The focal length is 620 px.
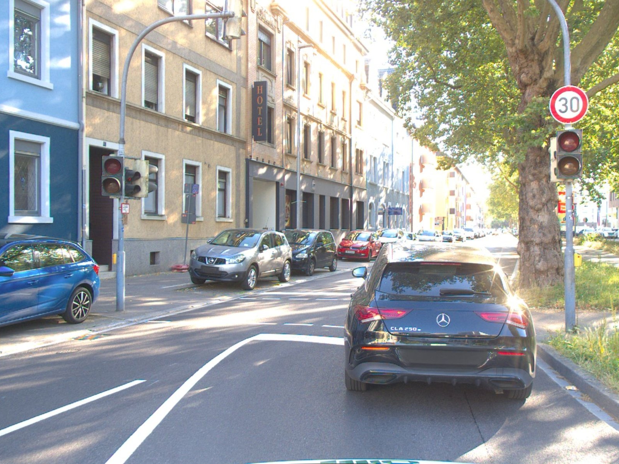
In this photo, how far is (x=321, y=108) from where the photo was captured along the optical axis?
37.3 metres

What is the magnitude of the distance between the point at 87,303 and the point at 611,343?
8.70 m

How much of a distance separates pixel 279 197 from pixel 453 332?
25941 mm

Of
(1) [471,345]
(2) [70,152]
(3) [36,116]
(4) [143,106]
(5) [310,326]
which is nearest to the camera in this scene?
(1) [471,345]

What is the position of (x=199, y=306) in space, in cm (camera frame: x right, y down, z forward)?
(-245, 159, 1410)

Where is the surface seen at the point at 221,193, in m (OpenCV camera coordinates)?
(-3.64, -1.50, 25.93)

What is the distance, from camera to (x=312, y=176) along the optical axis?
3570 centimetres

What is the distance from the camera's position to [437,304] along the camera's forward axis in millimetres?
5182

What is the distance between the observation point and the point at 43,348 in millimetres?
9223

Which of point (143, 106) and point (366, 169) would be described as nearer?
point (143, 106)

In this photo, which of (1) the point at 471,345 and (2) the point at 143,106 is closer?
(1) the point at 471,345

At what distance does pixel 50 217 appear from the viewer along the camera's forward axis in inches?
651

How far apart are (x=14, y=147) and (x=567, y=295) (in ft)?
43.8

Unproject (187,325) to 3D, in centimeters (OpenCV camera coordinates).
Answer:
(-213, 155, 1104)

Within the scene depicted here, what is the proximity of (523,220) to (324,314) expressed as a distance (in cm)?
629

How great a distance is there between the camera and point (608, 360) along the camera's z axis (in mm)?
6657

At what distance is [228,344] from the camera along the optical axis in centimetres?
893

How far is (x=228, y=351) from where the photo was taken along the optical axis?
8.28 meters

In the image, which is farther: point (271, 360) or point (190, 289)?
point (190, 289)

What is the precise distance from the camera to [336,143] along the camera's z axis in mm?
40278

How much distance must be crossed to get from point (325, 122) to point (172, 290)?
23.7 m

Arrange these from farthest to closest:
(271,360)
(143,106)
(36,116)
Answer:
(143,106)
(36,116)
(271,360)

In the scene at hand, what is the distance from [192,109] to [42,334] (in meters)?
14.5
